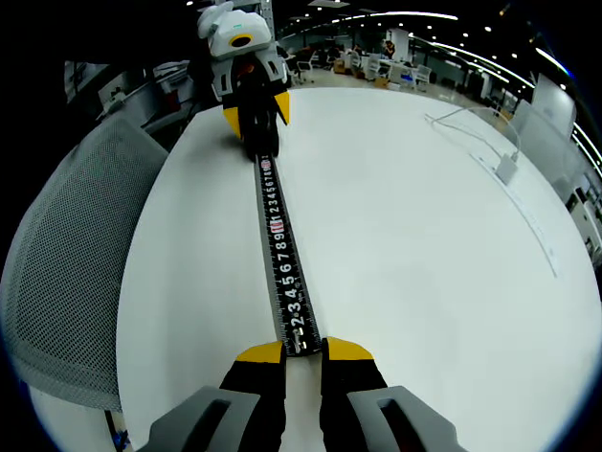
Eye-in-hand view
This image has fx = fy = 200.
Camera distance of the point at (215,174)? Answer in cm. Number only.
23.9
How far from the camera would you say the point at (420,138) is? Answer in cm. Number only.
26.9
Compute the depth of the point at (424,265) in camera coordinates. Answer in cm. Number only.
14.1
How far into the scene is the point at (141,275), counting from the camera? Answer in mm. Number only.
150
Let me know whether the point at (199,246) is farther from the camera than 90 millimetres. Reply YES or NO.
YES
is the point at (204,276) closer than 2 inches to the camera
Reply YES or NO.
NO
